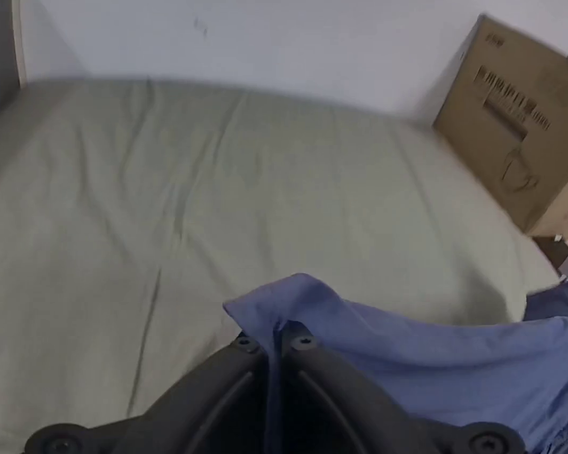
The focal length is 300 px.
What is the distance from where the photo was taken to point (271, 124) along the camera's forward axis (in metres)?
0.743

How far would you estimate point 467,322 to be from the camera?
44.8 centimetres

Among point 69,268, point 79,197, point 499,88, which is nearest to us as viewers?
point 69,268

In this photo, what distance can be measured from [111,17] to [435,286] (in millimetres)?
1038

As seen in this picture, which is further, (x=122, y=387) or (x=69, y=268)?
(x=69, y=268)

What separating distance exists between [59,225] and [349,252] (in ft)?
1.546

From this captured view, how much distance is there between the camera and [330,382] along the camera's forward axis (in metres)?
0.074

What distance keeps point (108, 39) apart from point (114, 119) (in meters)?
0.325

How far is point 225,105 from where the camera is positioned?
0.762 m

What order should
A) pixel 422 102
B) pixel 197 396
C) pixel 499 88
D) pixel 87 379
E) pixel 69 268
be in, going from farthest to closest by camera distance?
pixel 422 102 → pixel 499 88 → pixel 69 268 → pixel 87 379 → pixel 197 396

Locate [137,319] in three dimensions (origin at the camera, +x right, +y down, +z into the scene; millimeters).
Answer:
(-177, 116, 335)

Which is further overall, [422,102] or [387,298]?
[422,102]

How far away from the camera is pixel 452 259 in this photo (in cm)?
55.1

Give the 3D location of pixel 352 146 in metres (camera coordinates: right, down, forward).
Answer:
(0.180, -0.208, 0.766)

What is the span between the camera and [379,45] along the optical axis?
32.87 inches

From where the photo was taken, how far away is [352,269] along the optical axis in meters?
0.474

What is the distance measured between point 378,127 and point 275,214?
0.587 m

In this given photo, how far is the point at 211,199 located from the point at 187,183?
57mm

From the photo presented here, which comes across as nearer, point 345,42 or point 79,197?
point 79,197

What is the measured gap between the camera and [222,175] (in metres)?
0.556

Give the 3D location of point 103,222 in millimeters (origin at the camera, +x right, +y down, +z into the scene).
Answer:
(-277, -3, 415)

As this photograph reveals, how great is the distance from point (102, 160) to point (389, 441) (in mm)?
613

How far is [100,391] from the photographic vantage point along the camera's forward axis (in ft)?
0.868
